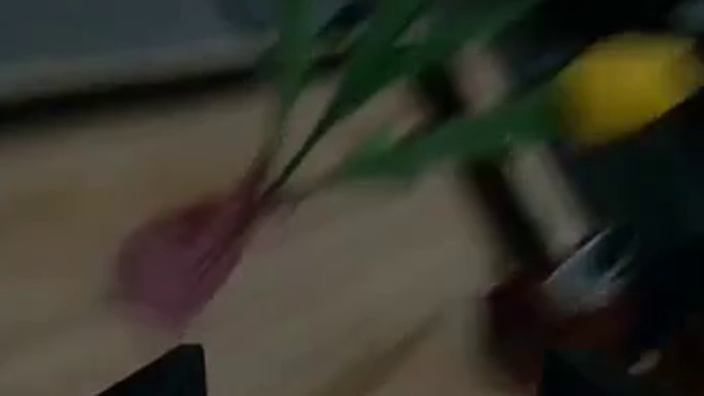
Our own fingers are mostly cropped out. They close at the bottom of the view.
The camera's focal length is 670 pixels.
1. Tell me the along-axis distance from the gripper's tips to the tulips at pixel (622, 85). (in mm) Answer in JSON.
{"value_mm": 179}
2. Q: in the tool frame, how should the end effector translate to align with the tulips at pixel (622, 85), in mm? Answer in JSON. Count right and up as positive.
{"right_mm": 113, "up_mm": 33}
